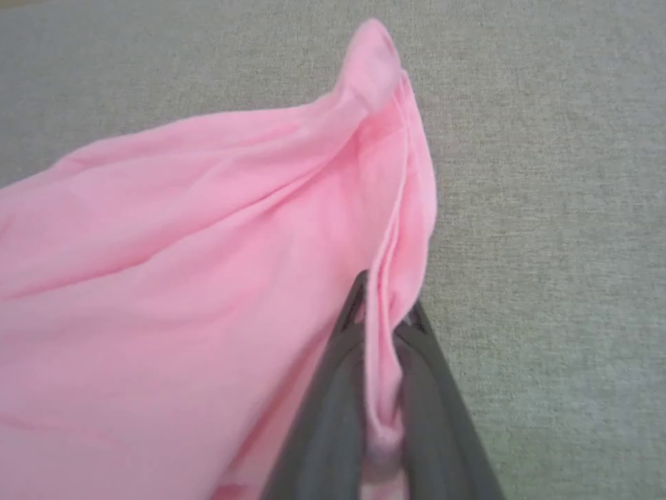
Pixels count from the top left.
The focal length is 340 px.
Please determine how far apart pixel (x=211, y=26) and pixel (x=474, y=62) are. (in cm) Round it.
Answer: 14 cm.
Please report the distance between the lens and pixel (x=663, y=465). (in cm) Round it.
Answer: 9 cm.
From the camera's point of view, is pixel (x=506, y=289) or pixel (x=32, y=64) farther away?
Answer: Pixel (x=32, y=64).
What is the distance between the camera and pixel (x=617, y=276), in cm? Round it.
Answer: 11 cm.
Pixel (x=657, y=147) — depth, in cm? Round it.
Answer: 12 cm.
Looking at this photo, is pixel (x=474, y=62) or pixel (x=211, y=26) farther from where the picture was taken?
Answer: Pixel (x=211, y=26).
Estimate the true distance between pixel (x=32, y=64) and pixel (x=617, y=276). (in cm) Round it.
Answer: 31 cm.
